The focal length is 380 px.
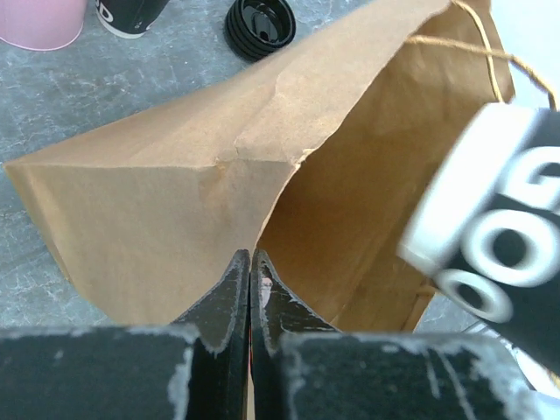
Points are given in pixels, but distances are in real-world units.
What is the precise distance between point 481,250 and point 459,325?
65.3 centimetres

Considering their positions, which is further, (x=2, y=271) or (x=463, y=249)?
(x=2, y=271)

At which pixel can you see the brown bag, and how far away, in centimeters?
(167, 210), 16.7 centimeters

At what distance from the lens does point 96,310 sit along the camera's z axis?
1.164ft

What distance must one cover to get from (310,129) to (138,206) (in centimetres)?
10.1

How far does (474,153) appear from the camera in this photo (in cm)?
10.8

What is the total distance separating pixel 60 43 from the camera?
38.2 centimetres

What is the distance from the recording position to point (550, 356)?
4.07 inches

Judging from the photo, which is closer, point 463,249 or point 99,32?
point 463,249

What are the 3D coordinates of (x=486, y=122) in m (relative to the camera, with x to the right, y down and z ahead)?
(0.059, -0.025, 0.112)

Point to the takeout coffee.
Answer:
(542, 255)

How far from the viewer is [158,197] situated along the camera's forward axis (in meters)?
0.167

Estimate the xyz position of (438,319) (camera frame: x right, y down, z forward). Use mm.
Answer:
(263, 183, 646)

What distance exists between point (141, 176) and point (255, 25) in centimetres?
41.3

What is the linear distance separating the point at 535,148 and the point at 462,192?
0.79 inches

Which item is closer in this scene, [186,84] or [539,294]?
[539,294]

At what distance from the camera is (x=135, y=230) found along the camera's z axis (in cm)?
19.5

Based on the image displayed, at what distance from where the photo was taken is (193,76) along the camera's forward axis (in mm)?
479

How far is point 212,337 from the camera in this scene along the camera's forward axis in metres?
0.070
